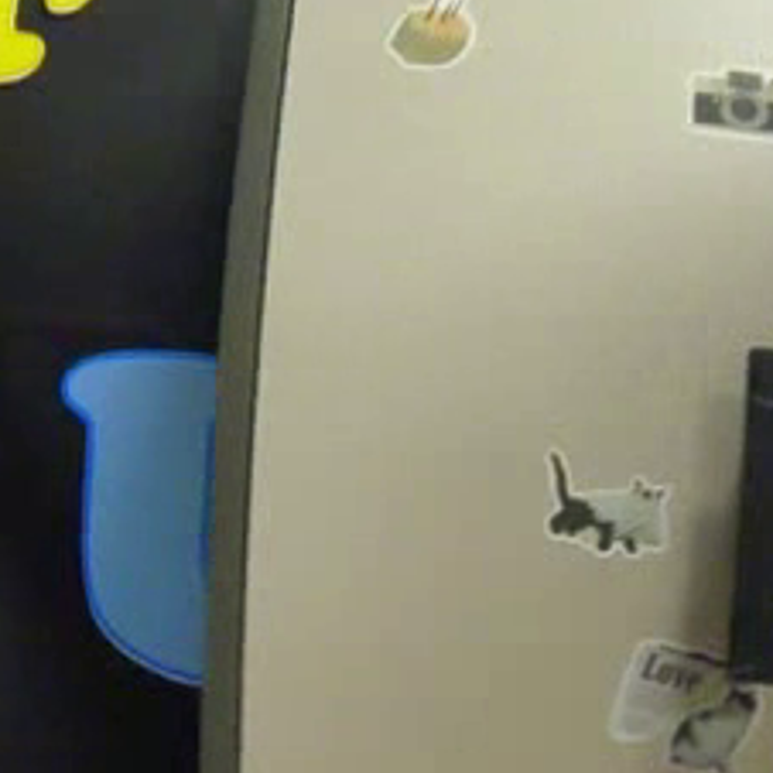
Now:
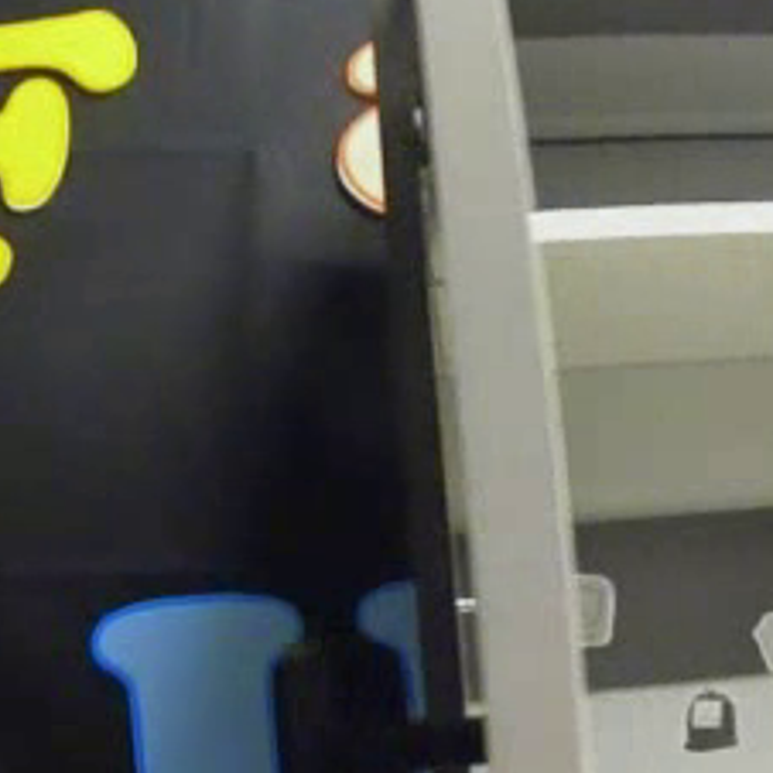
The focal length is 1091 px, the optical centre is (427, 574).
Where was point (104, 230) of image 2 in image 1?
[128, 34]
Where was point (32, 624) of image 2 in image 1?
[16, 366]
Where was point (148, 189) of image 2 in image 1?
[173, 2]
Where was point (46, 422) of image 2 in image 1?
[53, 199]
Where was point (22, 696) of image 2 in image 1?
out of view
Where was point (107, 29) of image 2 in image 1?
out of view
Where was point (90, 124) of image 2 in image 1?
out of view
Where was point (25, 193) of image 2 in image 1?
out of view
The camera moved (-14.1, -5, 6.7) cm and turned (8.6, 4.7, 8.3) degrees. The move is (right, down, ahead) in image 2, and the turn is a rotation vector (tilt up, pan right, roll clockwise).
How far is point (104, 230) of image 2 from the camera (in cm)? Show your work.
Match in image 1: (128, 34)
Lens distortion: too large to triangulate
Estimated depth ≈ 82.5 cm
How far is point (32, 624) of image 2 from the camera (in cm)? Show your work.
Match in image 1: (16, 366)
Lens distortion: too large to triangulate
Estimated depth ≈ 80.0 cm
